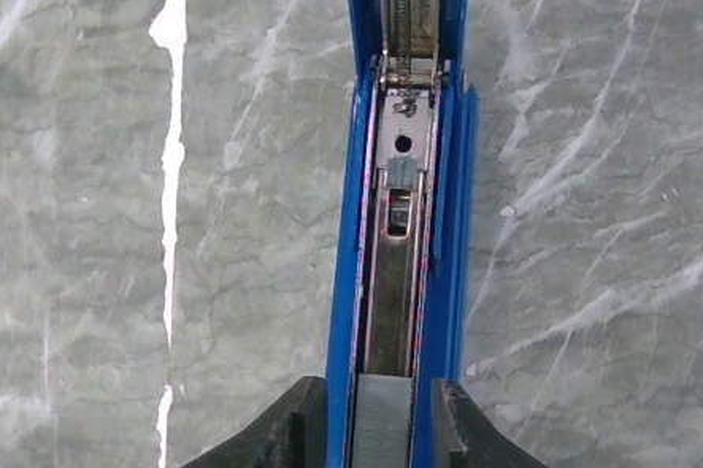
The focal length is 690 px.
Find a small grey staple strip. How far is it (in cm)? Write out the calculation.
Location: (380, 449)
Edges: (355, 429), (408, 433)
Span in the image = √((408 − 355)² + (433 − 429)²) = 53 px
Actual span ≈ 1.2 cm
Distance from the camera = focal length × actual span ÷ span in the image = 690 × 1.2 ÷ 53 = 15.6 cm
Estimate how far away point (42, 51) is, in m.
0.190
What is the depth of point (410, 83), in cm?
15.2
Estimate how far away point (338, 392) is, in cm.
16.3
